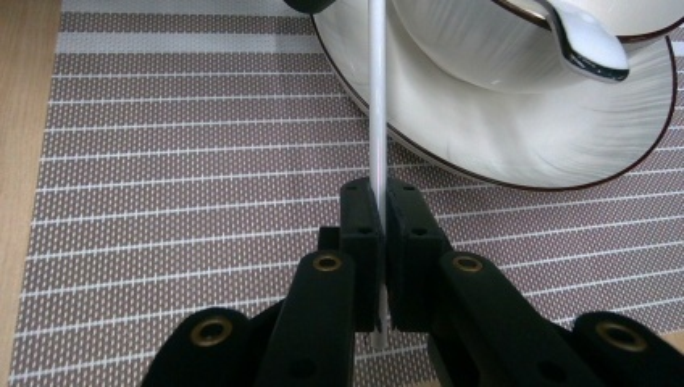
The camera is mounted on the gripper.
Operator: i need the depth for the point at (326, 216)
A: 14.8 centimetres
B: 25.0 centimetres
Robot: A
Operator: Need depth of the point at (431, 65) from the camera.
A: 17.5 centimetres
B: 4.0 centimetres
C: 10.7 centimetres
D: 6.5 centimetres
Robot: A
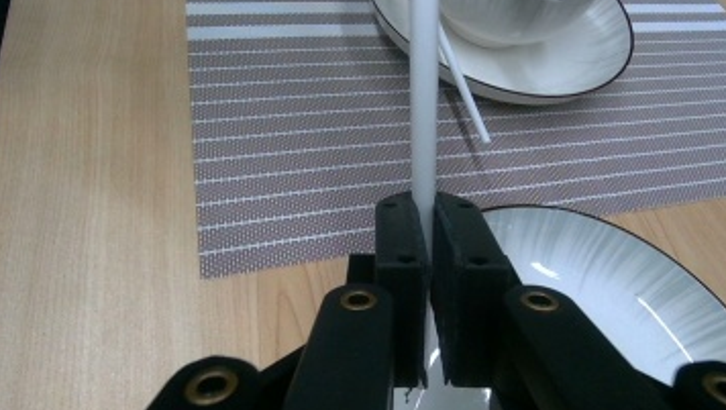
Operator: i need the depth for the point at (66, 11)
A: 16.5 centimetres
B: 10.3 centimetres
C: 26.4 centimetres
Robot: C
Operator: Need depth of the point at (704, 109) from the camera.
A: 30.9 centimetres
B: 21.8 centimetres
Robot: A
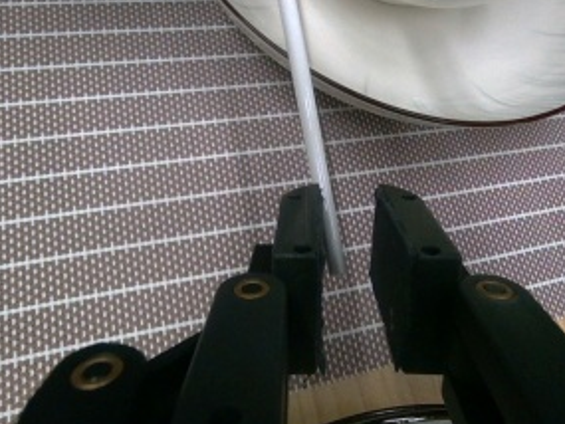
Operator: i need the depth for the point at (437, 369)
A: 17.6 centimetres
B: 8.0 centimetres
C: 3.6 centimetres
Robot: B
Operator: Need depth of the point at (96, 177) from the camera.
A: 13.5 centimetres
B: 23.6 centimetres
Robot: A
